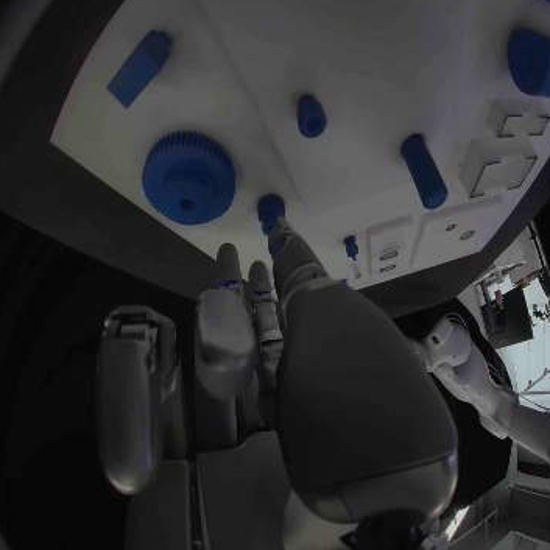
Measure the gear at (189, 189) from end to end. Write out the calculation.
True size ~ 5.2 cm
Edge pixels: (189, 131), (189, 225)
Size in pixels = 225 - 131 = 94 px
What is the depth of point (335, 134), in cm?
10.1
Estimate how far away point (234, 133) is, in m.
0.103
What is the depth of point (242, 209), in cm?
15.8
